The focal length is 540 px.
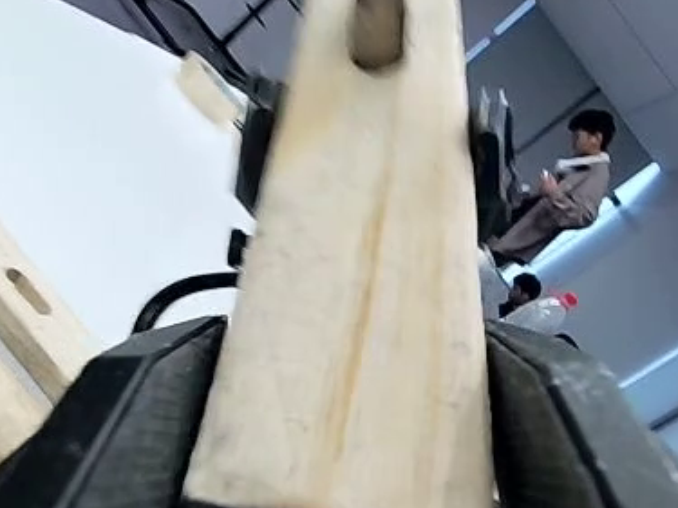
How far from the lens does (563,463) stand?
0.06m

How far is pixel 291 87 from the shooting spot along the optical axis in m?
0.11

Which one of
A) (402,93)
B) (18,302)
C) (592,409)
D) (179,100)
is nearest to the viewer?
(592,409)

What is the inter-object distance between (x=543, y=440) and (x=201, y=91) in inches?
35.89

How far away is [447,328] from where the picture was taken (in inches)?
3.17

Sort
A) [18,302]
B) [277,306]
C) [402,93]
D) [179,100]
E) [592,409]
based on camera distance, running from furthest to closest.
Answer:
[179,100] > [18,302] > [402,93] > [277,306] > [592,409]

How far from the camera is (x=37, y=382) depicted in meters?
0.29

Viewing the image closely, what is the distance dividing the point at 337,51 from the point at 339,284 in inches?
2.09

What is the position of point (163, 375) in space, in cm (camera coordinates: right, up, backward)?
(-2.2, -1.6, -7.0)

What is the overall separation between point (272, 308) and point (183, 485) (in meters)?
0.03

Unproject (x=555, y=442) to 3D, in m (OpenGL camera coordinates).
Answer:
(0.025, -0.021, -0.059)

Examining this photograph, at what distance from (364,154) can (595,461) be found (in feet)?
0.21

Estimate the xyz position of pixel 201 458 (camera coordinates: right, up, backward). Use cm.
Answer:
(-1.8, -2.7, -7.2)

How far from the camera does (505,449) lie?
0.07 metres

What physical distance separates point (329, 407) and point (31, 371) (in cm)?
27.2

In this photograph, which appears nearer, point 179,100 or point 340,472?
point 340,472

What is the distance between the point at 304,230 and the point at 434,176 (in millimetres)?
25

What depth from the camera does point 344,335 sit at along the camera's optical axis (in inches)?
3.23

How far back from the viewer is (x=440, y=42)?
4.99 inches

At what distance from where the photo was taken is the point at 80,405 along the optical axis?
2.43 inches

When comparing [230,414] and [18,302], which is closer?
[230,414]

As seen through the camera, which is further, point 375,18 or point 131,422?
point 375,18

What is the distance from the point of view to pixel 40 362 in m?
0.29
